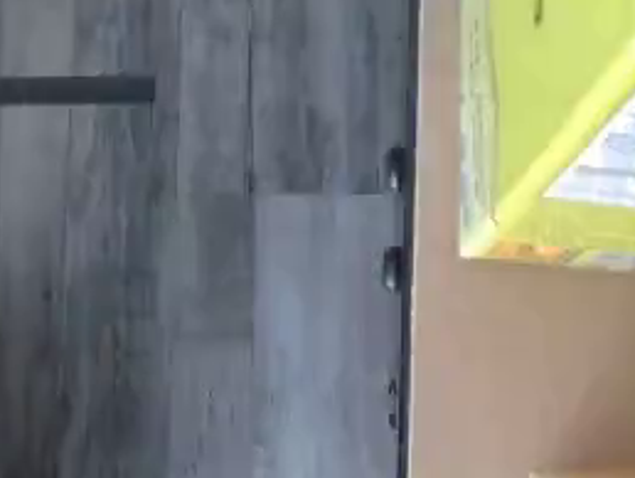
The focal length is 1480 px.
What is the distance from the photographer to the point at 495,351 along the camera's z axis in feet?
0.88

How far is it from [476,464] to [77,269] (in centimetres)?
77.2

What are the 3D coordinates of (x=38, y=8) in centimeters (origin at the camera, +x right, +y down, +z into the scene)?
(-19.0, -15.8, 104.6)

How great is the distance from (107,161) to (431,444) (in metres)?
0.78

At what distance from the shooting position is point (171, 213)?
101.8cm

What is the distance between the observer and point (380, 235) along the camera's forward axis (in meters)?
1.01

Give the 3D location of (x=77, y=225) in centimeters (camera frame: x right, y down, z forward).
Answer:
(-16.0, -0.9, 102.0)

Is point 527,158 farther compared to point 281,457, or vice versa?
point 281,457

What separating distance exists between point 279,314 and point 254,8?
0.21 m

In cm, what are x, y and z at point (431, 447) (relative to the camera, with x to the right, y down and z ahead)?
(2.1, 3.8, 26.7)

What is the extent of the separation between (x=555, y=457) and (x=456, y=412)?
0.064 ft

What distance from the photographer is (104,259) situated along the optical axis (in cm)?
101.5

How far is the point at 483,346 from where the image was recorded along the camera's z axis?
26.9cm

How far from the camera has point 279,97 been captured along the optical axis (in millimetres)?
1027

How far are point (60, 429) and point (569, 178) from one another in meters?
0.85

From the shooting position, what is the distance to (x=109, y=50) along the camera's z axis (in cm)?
103.8

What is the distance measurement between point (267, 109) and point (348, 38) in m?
0.07

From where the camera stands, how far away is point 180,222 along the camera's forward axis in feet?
3.33

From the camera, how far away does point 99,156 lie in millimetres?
1027
